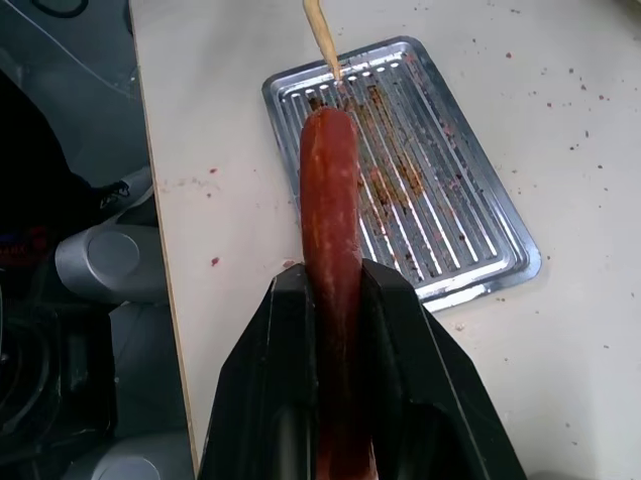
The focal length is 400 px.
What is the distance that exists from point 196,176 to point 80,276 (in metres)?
0.209

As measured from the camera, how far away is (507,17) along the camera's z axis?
333 millimetres

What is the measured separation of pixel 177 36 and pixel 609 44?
1.212 ft

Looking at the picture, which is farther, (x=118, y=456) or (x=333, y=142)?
(x=118, y=456)

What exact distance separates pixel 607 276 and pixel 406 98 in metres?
0.183

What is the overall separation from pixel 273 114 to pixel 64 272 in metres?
0.292

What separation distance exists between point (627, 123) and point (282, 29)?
28.5 centimetres

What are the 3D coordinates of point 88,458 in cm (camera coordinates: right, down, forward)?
(-20.9, 19.6, 35.2)

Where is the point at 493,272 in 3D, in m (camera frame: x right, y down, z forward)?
(0.107, 0.020, 0.248)

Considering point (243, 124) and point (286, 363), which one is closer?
point (286, 363)

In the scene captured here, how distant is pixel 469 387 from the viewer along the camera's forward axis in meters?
0.062

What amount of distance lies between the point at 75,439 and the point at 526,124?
0.457 metres

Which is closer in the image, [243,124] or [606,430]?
[606,430]

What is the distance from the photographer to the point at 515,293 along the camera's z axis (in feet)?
0.809

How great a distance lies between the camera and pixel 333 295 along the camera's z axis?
0.271 ft

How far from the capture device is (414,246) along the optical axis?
263 mm

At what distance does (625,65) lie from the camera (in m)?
0.299

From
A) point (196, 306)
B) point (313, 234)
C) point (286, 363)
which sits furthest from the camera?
point (196, 306)

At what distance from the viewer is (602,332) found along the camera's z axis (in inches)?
9.14

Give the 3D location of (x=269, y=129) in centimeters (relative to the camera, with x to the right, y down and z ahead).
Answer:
(-4.2, -8.9, 32.0)

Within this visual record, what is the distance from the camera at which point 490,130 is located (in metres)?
0.293

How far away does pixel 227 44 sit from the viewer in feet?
1.197

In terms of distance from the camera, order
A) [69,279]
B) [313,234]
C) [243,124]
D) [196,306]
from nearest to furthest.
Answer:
[313,234], [196,306], [243,124], [69,279]
